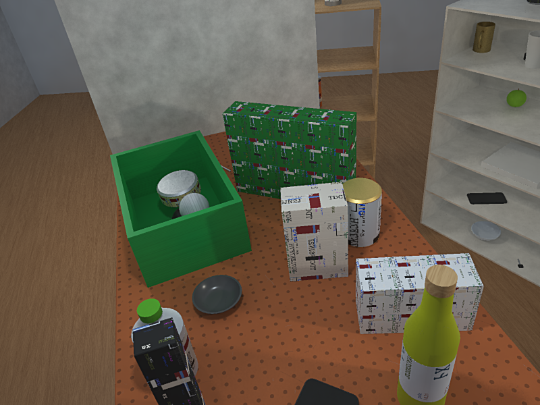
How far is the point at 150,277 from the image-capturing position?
79.0 centimetres

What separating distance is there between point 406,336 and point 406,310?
0.456 feet

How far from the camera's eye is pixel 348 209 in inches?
30.48

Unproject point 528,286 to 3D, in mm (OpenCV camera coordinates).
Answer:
(1071, 348, 1848)

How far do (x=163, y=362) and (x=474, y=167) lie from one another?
1.701 m

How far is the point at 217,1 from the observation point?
3.435 ft

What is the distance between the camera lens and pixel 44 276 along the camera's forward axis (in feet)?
7.293

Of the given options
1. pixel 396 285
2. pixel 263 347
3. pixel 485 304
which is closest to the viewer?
pixel 396 285

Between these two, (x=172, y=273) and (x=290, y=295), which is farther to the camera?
(x=172, y=273)

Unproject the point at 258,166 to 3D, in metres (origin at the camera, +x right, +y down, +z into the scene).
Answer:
(-0.025, -0.076, 0.935)

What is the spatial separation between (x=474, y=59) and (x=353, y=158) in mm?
1148

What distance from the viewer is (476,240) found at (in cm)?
207.8

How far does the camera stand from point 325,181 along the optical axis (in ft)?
2.903

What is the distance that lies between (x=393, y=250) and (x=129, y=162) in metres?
0.580

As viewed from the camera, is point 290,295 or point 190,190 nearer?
point 290,295

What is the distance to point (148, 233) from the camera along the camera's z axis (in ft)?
2.425

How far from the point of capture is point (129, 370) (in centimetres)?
67.0
